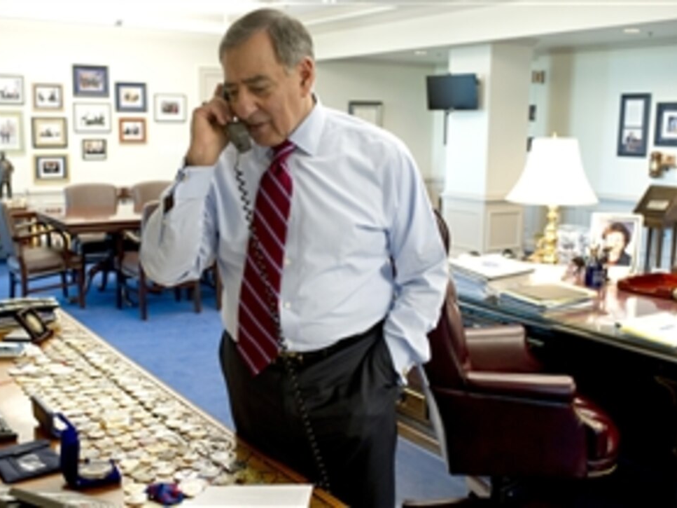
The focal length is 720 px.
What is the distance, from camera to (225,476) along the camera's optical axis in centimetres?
134

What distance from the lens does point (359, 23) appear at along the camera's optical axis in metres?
8.01

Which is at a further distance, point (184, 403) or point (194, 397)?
point (194, 397)

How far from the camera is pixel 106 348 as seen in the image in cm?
210

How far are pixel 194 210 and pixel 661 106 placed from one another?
6.99 metres

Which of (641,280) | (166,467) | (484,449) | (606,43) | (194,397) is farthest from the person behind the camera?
(606,43)

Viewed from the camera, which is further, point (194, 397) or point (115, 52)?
point (115, 52)

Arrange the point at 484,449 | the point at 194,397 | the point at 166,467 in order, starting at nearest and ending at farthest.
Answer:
the point at 166,467
the point at 484,449
the point at 194,397

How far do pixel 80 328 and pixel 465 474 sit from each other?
4.43 ft

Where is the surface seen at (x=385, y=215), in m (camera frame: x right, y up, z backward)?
(0.10, 0.08, -1.55)

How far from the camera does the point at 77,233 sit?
220 inches

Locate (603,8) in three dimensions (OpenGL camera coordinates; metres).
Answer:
(2.15, 1.99, -5.77)

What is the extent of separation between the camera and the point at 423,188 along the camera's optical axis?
1.59 meters

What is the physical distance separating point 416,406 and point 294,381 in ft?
6.12

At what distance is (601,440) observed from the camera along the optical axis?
2264 mm

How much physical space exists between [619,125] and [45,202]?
255 inches

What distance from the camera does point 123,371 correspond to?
1900mm

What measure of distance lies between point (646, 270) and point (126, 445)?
3.04 m

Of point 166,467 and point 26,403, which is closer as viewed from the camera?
point 166,467

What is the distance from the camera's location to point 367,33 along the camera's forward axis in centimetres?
822

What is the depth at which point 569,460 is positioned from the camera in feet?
7.32

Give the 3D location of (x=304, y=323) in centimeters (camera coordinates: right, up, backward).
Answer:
(-7, -14, -147)

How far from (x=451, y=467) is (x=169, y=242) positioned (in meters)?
1.36
